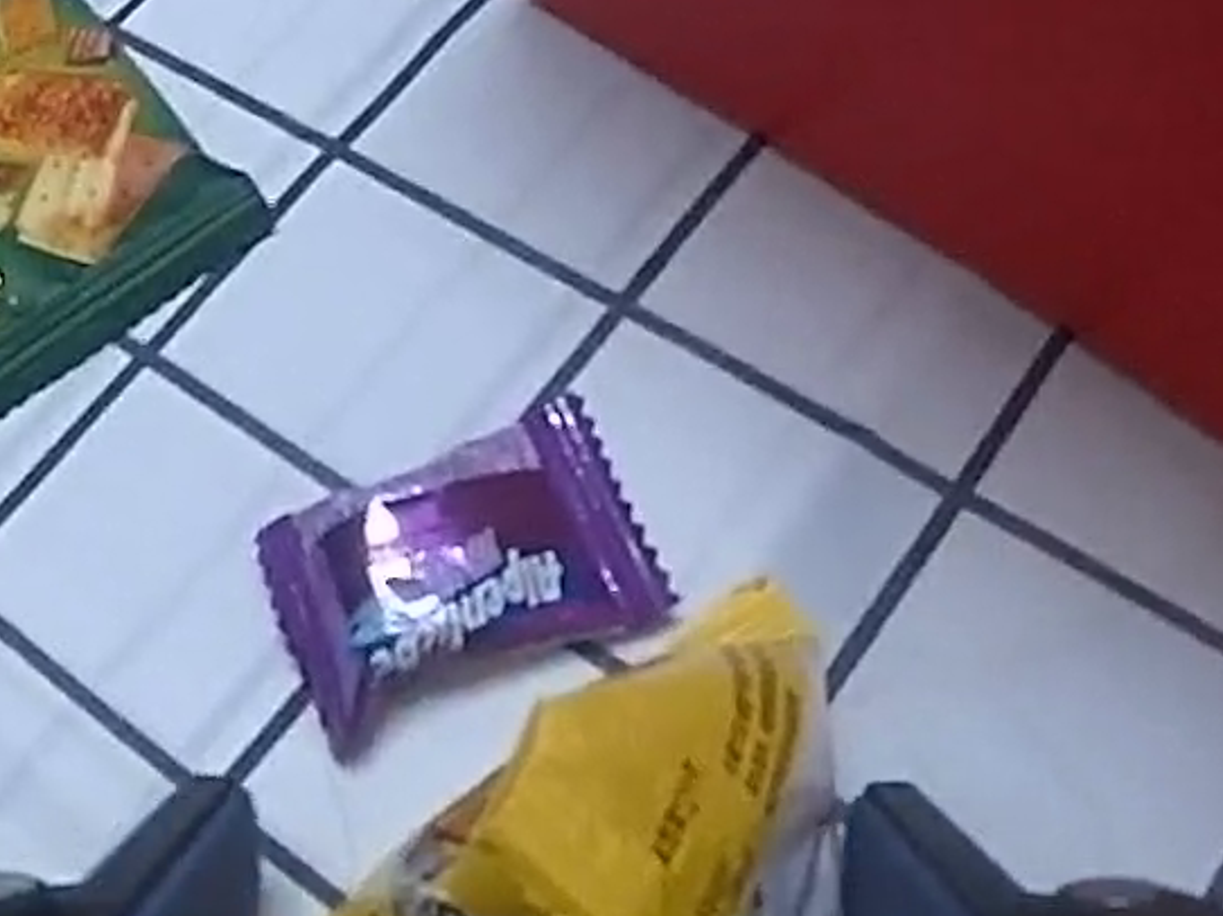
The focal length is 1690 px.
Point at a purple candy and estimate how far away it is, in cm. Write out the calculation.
Position in the image: (508, 542)
Endpoints: (291, 650), (625, 500)
Apparent size = √((625 − 291)² + (650 − 500)²) = 366 px
Actual size ≈ 4.0 cm
Distance from the camera = focal length × actual size / apparent size = 1690 × 4.0 / 366 = 18.5 cm
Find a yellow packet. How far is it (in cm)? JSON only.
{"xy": [621, 910], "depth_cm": 12.4}
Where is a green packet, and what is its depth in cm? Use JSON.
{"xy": [7, 177], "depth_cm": 21.1}
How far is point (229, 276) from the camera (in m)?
0.21
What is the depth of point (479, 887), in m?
0.13
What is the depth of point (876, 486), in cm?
18.8
